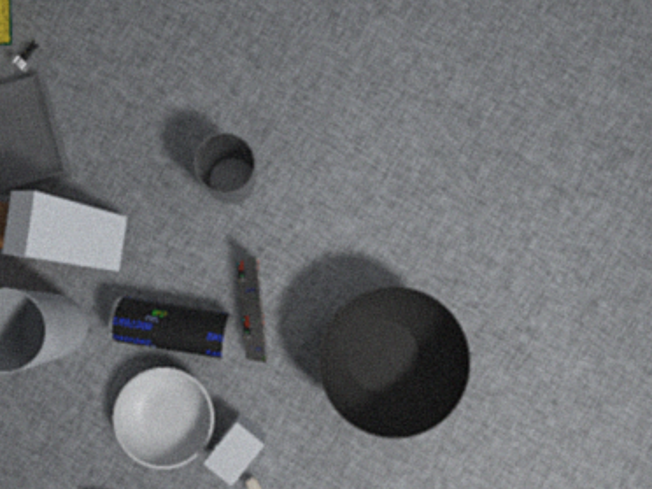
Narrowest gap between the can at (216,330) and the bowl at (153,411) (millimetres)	20
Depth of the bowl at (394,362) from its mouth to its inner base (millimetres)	67
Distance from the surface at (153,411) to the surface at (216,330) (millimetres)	137
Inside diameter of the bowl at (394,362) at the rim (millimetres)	158
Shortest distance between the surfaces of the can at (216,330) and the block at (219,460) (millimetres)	69
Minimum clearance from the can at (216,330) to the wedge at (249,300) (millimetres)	12
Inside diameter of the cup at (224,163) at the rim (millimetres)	62
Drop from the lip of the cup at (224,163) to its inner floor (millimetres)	75
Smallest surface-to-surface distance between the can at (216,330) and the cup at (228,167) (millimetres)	125
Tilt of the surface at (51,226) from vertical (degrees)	31
